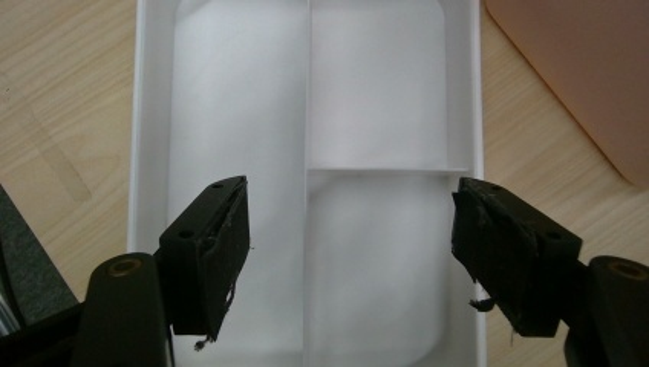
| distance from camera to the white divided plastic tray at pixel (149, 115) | 0.161 metres |
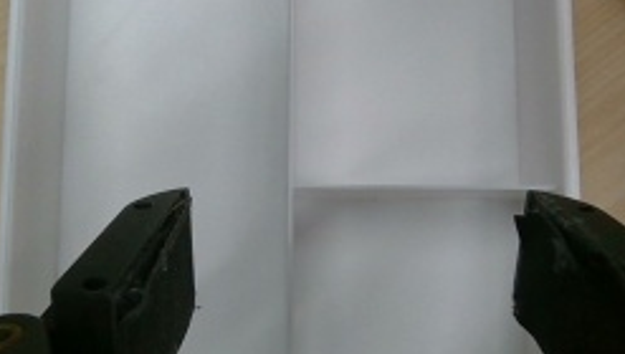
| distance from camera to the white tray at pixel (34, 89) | 0.167 metres |
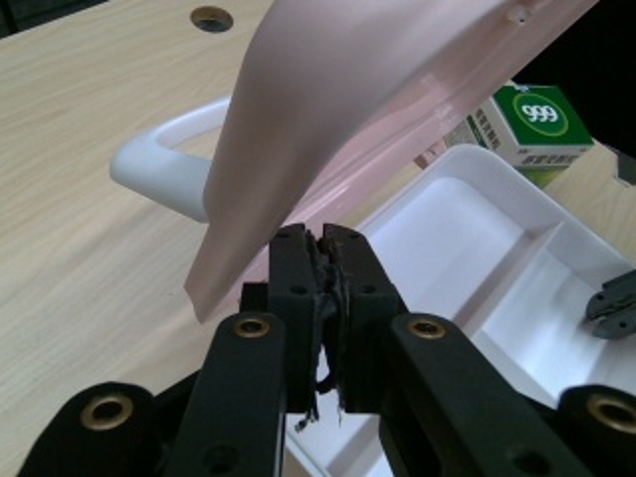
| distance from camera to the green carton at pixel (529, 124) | 0.406 metres |
